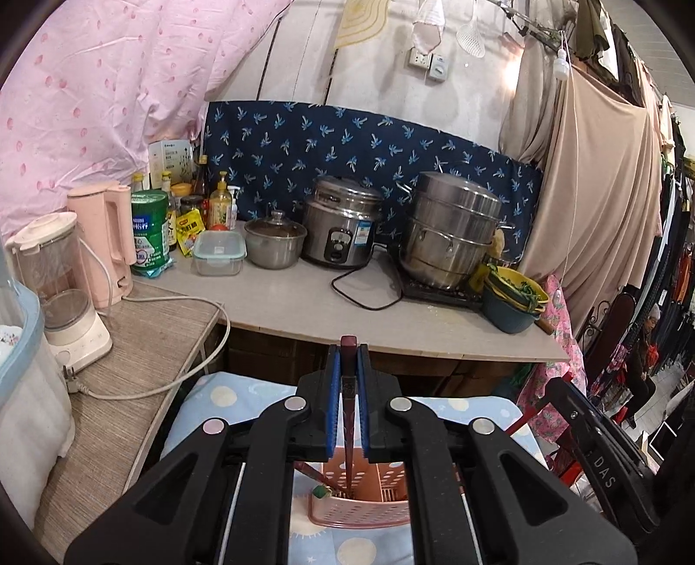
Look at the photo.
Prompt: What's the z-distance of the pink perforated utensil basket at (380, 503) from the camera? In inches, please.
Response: 7 in.

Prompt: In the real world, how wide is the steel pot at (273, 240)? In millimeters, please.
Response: 179 mm.

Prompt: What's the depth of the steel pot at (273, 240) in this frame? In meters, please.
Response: 0.71 m.

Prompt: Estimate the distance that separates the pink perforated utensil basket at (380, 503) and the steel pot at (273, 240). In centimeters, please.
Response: 66 cm.

